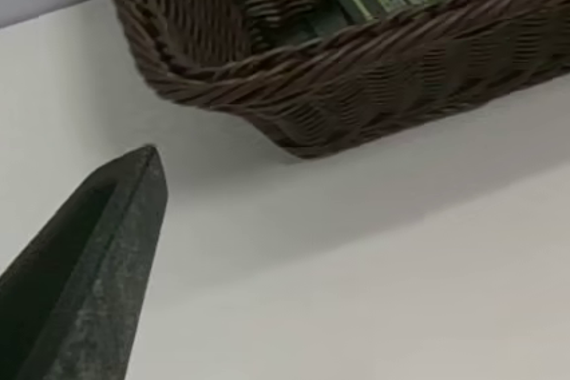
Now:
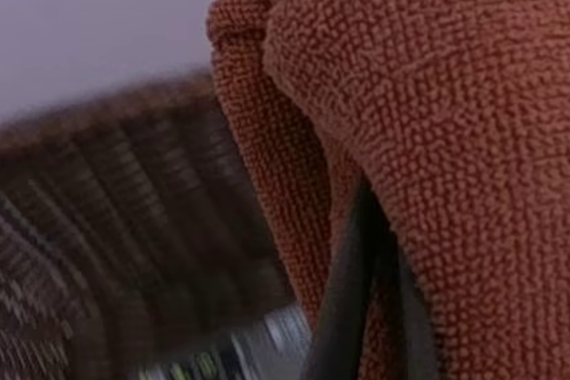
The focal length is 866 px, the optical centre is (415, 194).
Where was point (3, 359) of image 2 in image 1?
out of view
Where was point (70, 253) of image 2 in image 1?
out of view
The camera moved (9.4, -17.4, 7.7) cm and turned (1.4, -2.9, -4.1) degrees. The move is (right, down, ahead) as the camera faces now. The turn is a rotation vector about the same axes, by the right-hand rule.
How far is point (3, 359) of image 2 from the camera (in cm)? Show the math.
Same point in image 1: out of view, so can't triangulate
Depth: about 34.6 cm
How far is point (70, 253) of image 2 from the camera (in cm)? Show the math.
Same point in image 1: out of view, so can't triangulate
Depth: about 37.7 cm
